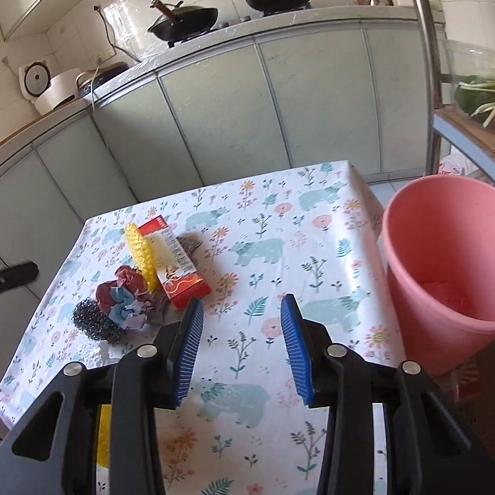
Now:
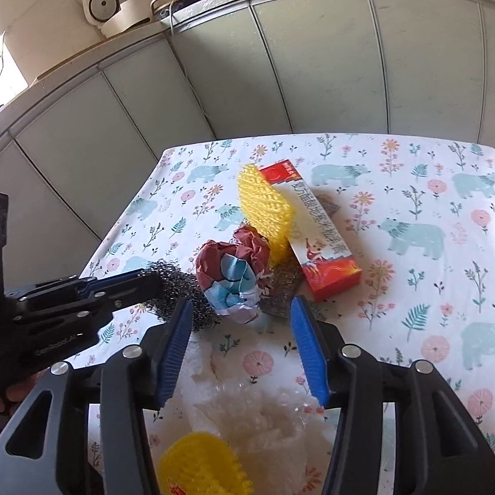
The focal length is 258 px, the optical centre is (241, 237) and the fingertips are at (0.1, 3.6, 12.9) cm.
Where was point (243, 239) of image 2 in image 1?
[120, 275]
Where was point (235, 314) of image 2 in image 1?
[131, 322]
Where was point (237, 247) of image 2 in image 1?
[117, 280]
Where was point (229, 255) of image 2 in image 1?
[113, 286]
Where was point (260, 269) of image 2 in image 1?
[135, 289]
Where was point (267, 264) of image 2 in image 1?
[143, 286]
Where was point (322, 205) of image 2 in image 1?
[181, 242]
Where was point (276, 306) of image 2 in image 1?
[153, 316]
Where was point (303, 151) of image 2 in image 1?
[181, 206]
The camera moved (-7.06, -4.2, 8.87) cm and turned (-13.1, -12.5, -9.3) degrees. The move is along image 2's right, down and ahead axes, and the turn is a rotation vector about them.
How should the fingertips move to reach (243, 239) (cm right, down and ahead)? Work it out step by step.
In image 1: (120, 275)
Lens distortion: too large to triangulate
Depth by eye: about 18.2 cm
Right of the camera = (x - centre x) * depth / focal length = (243 - 241) * 18.2 / 258 = 0.1 cm
Down from the camera = (y - centre y) * depth / focal length = (239 - 237) * 18.2 / 258 = 0.1 cm
From the fingertips = (right, down, depth) - fingertips = (0.1, 0.1, 18.2) - (0.1, 3.6, 12.9) = (0.0, -3.5, 5.3) cm
Would the fingertips close on that exact spot? no
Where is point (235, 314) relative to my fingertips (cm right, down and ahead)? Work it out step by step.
In image 1: (131, 322)
Lens distortion: too large to triangulate
Depth by eye: about 16.1 cm
Right of the camera: about -0.4 cm
Down from the camera: about 5.0 cm
From the fingertips = (right, down, depth) - fingertips = (-0.4, 5.0, 16.1) - (0.1, 3.6, 12.9) = (-0.5, 1.4, 3.2) cm
Would the fingertips close on that exact spot? no
